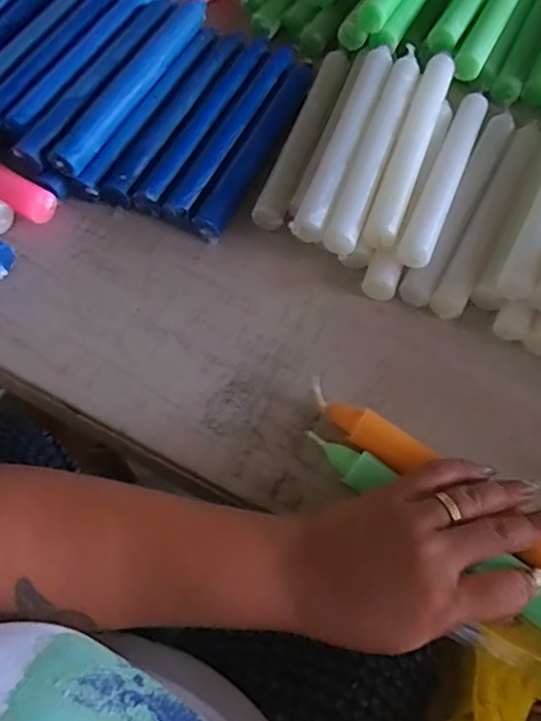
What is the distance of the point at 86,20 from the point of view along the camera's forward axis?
0.460 m

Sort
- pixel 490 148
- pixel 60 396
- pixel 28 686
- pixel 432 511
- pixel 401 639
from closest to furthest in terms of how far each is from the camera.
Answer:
pixel 28 686
pixel 401 639
pixel 432 511
pixel 60 396
pixel 490 148

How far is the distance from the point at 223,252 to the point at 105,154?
0.370ft

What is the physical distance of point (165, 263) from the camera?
40.4 cm

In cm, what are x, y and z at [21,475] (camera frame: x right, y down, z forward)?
(-12.7, 5.9, 29.2)

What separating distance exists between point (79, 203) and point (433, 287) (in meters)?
0.261

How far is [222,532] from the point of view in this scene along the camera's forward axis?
0.289 metres

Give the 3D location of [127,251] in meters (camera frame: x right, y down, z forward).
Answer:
(-0.101, -0.077, 0.407)

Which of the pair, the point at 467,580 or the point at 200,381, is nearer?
the point at 467,580

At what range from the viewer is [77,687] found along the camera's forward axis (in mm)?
215

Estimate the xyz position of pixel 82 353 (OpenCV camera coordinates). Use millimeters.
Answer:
(-123, -5, 375)

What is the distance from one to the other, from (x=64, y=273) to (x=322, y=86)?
259 millimetres

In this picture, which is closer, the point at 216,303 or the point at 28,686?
the point at 28,686

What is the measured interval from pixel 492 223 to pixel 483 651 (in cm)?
27.7

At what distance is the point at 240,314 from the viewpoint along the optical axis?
389mm

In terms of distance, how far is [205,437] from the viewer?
0.353 meters

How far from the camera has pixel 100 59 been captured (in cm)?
43.6

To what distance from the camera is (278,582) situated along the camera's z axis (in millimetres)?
278

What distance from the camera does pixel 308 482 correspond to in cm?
33.9

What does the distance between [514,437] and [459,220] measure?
15.3 cm

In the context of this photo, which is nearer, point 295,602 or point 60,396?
point 295,602

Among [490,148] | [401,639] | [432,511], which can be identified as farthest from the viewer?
[490,148]

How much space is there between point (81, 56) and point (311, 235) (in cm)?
23.5
